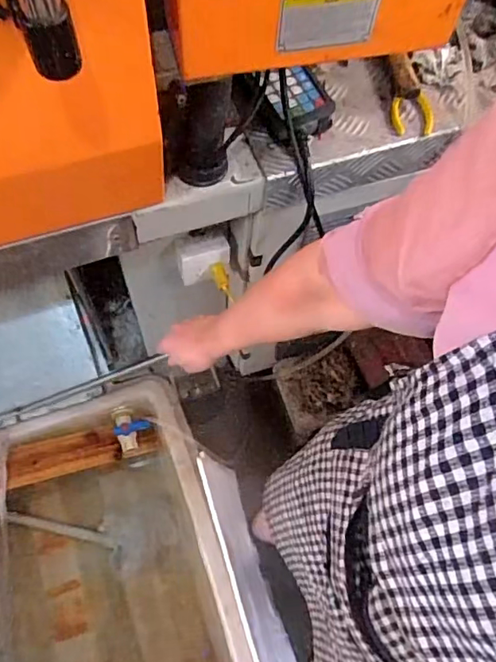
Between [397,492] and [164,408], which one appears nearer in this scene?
[397,492]

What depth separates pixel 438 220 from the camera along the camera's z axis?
0.279 metres

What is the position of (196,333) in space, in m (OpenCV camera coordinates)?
(-0.065, 0.004, 0.668)

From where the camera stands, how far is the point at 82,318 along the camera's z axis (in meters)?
1.161

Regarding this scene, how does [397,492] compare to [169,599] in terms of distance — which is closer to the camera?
[397,492]

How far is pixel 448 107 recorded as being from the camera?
2.496ft

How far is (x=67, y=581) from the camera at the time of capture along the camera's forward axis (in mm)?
1181

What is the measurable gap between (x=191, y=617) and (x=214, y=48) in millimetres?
1114

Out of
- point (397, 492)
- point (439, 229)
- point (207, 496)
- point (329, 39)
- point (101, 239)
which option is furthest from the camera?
point (207, 496)

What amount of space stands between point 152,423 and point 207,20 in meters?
0.859

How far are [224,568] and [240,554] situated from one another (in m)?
0.148

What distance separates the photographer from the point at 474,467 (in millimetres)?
259

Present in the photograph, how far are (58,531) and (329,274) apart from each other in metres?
1.076

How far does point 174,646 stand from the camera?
114.9cm

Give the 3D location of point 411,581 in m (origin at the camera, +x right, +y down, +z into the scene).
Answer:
(0.097, 0.149, 0.310)

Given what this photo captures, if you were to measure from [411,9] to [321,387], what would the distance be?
0.849m

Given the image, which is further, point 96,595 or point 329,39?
point 96,595

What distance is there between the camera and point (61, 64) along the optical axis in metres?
0.366

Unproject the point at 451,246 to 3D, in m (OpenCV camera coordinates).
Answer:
(0.105, -0.044, 0.273)

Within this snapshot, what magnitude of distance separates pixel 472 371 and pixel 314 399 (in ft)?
3.242

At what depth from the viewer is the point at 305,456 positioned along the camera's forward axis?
668mm

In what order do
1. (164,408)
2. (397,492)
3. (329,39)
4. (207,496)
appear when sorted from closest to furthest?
1. (397,492)
2. (329,39)
3. (207,496)
4. (164,408)

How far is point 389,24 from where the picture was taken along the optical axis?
1.716 ft
